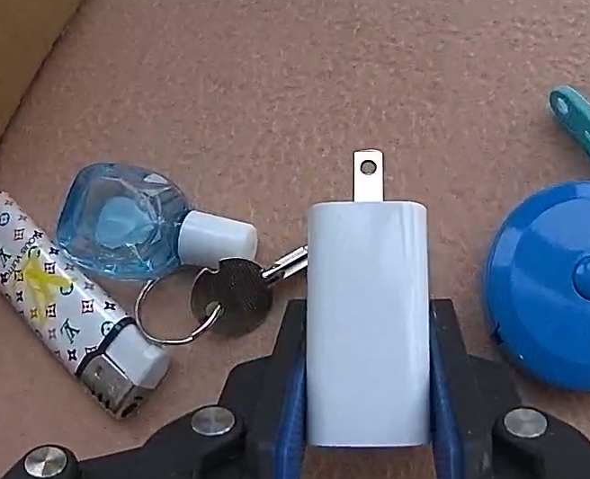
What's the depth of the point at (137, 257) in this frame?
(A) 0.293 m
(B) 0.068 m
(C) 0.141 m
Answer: C
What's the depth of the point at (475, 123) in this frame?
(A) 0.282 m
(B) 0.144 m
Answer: B
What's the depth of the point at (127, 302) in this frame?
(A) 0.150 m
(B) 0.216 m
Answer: A
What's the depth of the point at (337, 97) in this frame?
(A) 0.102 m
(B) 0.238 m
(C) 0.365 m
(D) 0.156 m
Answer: D
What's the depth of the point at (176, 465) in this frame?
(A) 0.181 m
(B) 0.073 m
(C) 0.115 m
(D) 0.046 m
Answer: B
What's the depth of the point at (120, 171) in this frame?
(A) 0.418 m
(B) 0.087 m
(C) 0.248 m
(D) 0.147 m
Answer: D
